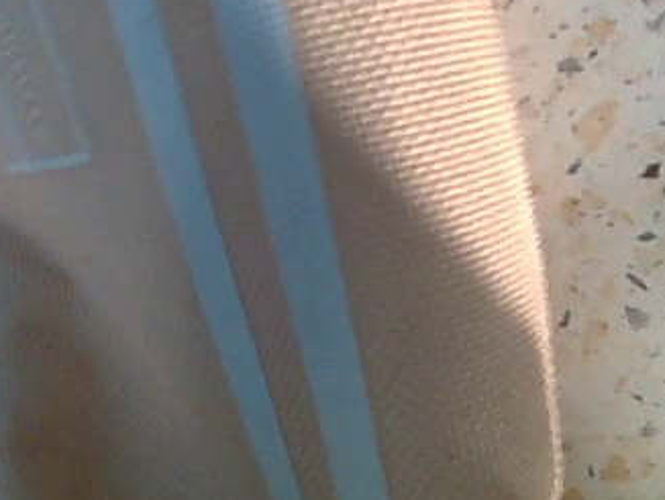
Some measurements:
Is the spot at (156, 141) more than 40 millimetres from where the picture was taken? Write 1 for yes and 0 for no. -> 1
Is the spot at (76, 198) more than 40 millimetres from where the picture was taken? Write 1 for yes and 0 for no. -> 1
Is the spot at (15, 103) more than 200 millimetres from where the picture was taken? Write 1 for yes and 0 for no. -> 0
